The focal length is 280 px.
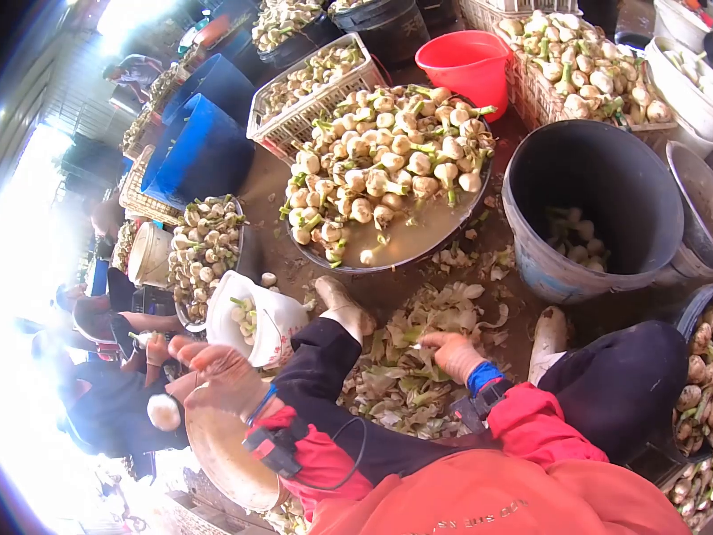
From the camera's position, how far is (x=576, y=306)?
1.664 ft

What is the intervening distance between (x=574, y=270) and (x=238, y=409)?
0.481 m

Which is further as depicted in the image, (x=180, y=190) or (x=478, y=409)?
(x=180, y=190)

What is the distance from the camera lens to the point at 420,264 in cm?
75.5

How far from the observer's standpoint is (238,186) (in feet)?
4.320

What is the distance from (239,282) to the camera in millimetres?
789

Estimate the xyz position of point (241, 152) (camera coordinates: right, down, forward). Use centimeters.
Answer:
(-63.0, -60.8, 129.4)

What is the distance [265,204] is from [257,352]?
0.746 m

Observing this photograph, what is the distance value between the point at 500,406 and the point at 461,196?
0.438m

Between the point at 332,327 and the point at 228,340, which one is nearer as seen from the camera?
the point at 332,327

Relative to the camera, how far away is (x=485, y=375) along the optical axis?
366mm

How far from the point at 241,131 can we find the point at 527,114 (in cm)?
137.4

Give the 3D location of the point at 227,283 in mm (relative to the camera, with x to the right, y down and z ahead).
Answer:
(-398, 47, 786)

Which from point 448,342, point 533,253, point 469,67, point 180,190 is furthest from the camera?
point 180,190

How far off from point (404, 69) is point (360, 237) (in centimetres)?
89.6

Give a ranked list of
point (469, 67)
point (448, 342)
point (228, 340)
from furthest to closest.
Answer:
point (228, 340) → point (469, 67) → point (448, 342)

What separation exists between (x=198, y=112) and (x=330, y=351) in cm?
127.7

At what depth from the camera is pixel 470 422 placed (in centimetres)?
34.6

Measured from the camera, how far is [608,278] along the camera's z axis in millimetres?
253

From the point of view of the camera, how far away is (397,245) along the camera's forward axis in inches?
24.50

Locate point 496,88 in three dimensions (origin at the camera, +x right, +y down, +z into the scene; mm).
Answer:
(371, -512, 584)

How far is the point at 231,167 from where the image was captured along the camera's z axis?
126.1 cm

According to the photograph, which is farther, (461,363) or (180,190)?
(180,190)
